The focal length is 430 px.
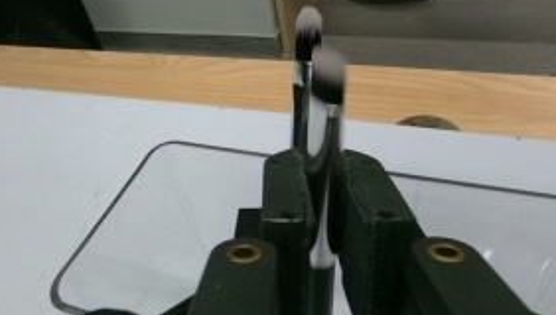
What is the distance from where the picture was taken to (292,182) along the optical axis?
0.299ft

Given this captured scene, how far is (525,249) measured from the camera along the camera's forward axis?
12.0 cm

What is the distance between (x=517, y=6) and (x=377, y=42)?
53.8 cm

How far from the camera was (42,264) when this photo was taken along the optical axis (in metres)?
0.24

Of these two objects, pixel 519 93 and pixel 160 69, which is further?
pixel 160 69

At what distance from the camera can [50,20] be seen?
1385 mm

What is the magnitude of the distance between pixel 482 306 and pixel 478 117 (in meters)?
0.28

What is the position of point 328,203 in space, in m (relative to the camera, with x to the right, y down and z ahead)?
(0.011, 0.010, 0.094)

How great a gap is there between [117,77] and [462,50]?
4.182 ft

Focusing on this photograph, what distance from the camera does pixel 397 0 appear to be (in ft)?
5.55

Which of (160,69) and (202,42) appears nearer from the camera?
(160,69)

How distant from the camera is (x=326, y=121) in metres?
0.09

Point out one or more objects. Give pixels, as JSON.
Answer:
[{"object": "clear holder", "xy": [101, 231]}, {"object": "makeup brush", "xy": [322, 121]}]

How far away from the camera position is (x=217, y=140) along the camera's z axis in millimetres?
297

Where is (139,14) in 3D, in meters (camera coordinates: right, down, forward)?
(-0.510, -0.525, 1.576)

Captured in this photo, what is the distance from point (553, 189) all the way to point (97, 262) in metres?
0.23

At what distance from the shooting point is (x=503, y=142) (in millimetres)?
257

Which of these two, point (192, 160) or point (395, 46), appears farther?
point (395, 46)
